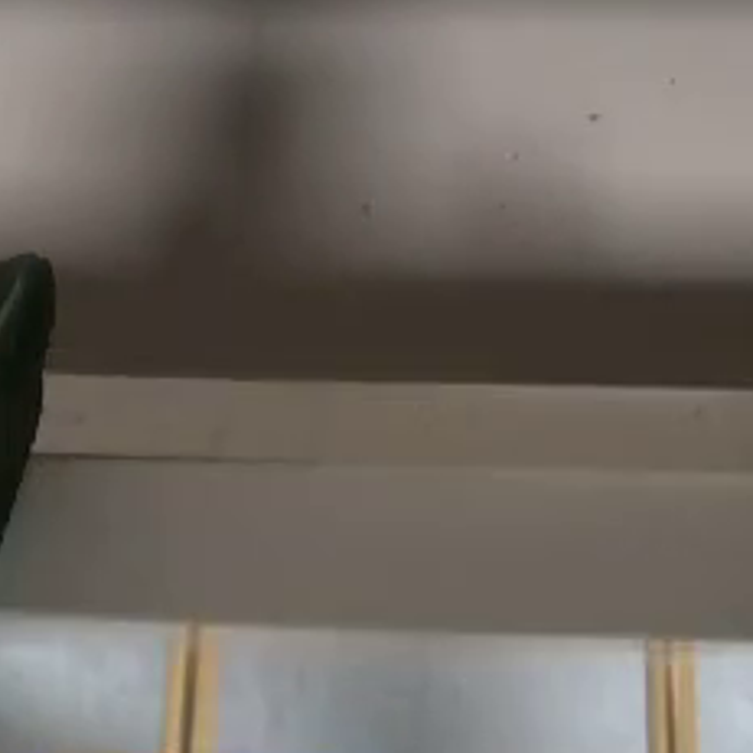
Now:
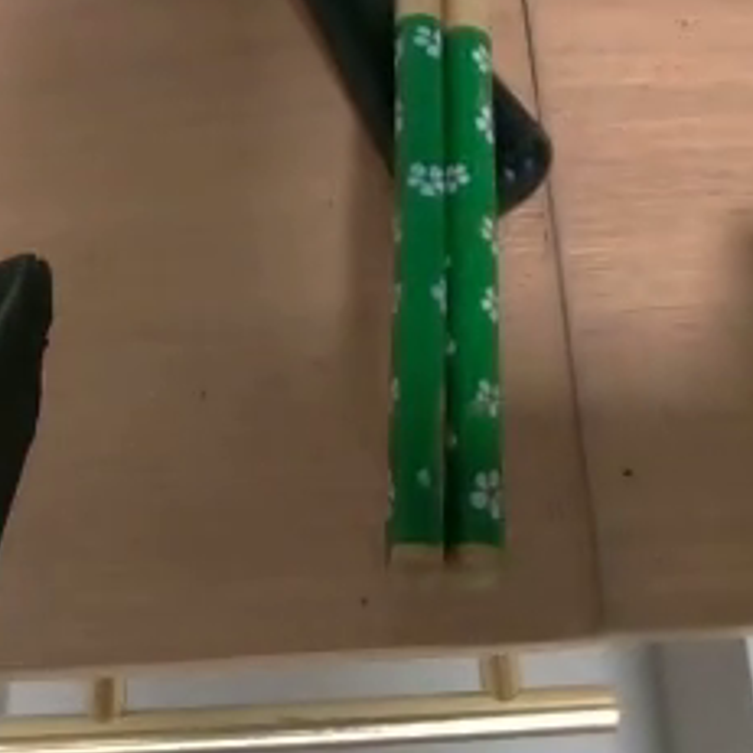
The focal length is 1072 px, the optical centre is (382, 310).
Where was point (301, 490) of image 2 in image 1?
out of view
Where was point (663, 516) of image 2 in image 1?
out of view
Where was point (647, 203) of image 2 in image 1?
out of view
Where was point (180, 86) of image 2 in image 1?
out of view
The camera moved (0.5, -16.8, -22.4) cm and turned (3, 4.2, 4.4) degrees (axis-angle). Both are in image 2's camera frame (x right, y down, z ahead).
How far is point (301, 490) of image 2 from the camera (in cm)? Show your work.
Match in image 1: out of view, so can't triangulate
Depth by eye ≈ 16.0 cm
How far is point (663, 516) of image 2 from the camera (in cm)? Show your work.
Match in image 1: out of view, so can't triangulate
Depth by eye ≈ 16.0 cm
